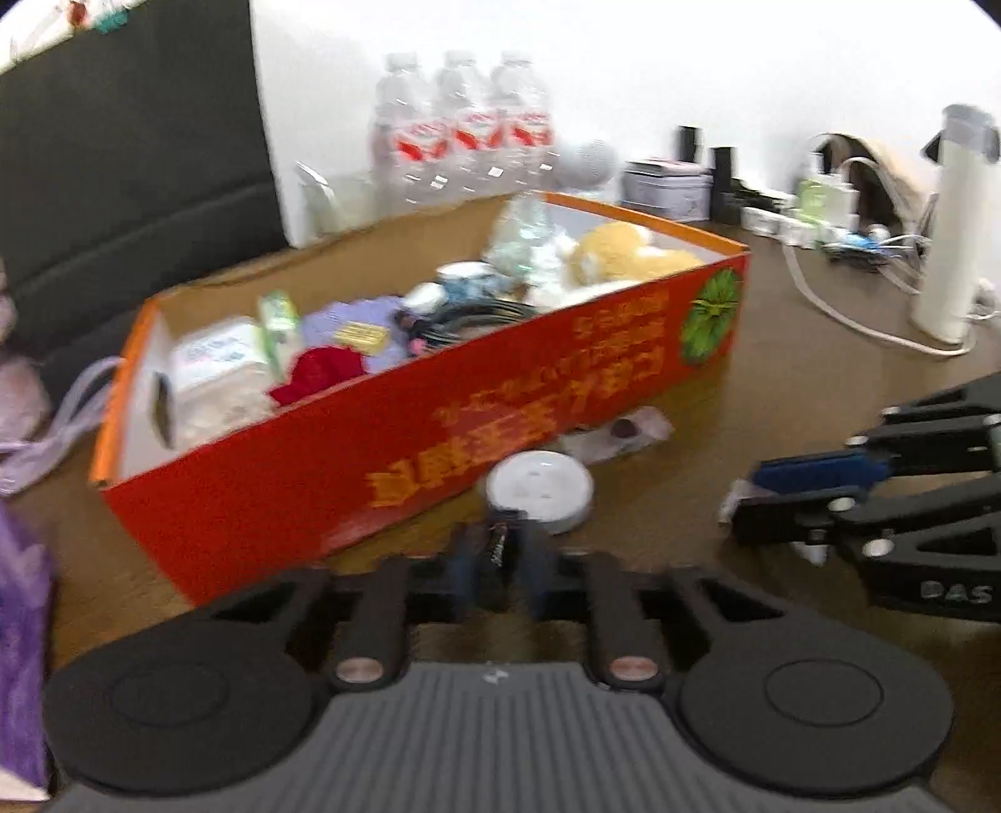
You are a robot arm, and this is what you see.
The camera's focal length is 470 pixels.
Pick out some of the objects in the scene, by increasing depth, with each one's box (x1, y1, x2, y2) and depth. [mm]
red cardboard box: [91, 194, 748, 603]; 147 mm
white round button: [485, 450, 594, 534]; 179 mm
clear plastic packet: [559, 406, 673, 465]; 213 mm
white plastic container: [169, 317, 275, 450]; 213 mm
red cloth: [269, 346, 365, 406]; 216 mm
yellow plush toy: [570, 221, 704, 285]; 265 mm
coiled black cable: [394, 300, 537, 350]; 297 mm
purple plastic bag: [302, 296, 409, 374]; 302 mm
clear plastic packet: [483, 193, 563, 286]; 338 mm
plastic water bottle: [372, 53, 449, 215]; 374 mm
plastic water bottle: [438, 51, 508, 197]; 394 mm
plastic water bottle: [492, 51, 555, 189]; 412 mm
white plastic container: [622, 165, 712, 222]; 531 mm

